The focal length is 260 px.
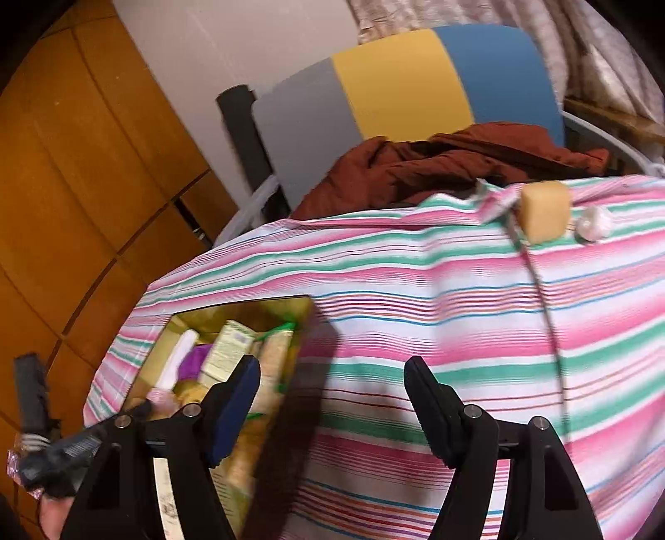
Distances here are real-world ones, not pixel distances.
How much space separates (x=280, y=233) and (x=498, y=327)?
1.230 ft

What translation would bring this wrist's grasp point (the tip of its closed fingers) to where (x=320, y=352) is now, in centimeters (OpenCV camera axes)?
(-0.9, 1.3, 7.2)

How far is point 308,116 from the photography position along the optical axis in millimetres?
750

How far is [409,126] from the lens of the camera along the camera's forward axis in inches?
26.53

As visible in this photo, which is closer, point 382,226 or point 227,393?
point 227,393

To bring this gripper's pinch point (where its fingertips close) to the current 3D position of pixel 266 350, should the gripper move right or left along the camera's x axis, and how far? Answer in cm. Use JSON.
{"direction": "left", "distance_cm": 6.0}

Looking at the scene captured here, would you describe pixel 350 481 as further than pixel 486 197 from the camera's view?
No

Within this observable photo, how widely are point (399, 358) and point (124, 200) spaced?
113.6 cm

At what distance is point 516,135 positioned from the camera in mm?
317

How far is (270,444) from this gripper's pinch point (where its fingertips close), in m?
0.069

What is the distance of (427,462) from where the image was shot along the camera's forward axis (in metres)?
0.131

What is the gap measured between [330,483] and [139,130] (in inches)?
55.42

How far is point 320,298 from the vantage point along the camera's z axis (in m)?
0.282

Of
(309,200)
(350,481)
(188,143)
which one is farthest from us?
(188,143)

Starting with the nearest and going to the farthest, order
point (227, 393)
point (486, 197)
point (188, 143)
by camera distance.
point (227, 393) < point (486, 197) < point (188, 143)

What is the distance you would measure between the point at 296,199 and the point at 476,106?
75.5cm

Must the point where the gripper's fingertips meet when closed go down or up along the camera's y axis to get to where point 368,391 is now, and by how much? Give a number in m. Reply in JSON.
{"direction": "down", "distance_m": 0.040}

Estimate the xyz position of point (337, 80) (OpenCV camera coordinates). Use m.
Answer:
(0.022, -0.707, 0.644)

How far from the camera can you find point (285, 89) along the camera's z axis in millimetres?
722

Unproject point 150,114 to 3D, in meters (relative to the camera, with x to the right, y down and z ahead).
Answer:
(-0.900, -0.884, 0.805)

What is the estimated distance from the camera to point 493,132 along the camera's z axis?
0.344 m

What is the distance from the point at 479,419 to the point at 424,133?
86.1 cm

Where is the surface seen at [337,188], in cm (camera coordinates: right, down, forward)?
(1.3, -20.2, 47.8)

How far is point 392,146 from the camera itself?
493mm

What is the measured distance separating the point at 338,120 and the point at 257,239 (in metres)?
0.571

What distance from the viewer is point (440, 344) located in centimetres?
19.0

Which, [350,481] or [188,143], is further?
[188,143]
